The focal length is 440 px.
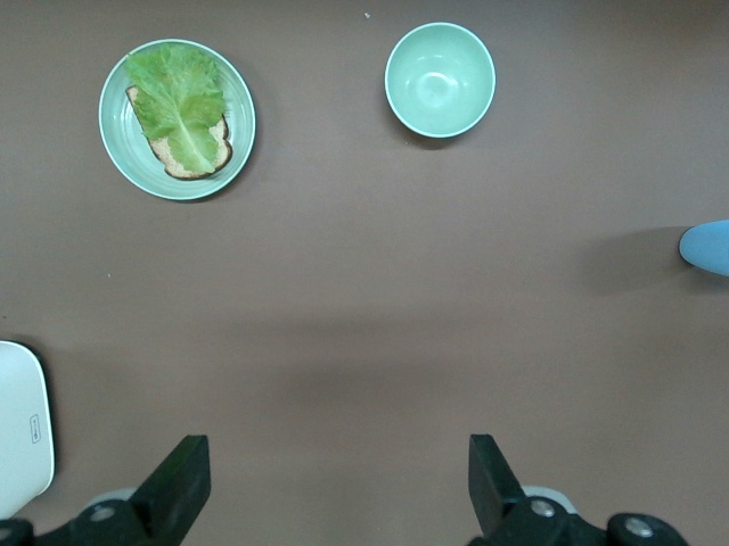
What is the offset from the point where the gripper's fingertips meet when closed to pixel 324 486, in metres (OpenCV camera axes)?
(-0.055, 0.249, 0.492)

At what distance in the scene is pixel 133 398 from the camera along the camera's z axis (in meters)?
0.633

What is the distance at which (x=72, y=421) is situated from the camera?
63.7cm

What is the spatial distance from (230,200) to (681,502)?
0.806 meters

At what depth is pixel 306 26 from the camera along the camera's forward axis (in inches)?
22.49

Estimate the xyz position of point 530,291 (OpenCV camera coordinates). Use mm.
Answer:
(229, 19, 622)

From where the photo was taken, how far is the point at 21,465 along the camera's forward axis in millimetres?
573

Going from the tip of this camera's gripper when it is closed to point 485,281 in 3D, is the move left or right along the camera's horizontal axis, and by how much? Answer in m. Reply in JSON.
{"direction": "right", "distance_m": 0.175}

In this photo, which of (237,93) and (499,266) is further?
(499,266)

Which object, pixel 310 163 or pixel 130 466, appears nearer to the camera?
pixel 310 163

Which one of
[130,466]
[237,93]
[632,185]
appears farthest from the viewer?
[130,466]

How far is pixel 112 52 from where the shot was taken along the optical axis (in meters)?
0.571

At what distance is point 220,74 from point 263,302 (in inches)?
11.93

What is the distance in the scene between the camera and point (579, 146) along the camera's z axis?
597 mm

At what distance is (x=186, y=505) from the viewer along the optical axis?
132mm

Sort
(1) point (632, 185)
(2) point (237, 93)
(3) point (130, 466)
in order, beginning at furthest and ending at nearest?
(3) point (130, 466), (1) point (632, 185), (2) point (237, 93)

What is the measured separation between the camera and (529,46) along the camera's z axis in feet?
1.900

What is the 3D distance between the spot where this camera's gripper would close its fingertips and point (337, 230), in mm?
461

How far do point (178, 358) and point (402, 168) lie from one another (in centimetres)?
41.3

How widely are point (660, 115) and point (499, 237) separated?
270 mm

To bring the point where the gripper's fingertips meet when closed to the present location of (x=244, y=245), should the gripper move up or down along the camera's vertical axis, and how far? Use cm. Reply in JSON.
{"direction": "up", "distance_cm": 10.7}

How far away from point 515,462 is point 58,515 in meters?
0.689

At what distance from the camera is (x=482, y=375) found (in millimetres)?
637

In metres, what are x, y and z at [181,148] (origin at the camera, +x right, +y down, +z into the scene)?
(-0.233, -0.162, 0.549)

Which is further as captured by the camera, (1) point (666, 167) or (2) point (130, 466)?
(2) point (130, 466)

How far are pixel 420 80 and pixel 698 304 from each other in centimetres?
50.6

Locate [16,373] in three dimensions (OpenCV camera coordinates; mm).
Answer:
(-461, 126, 574)
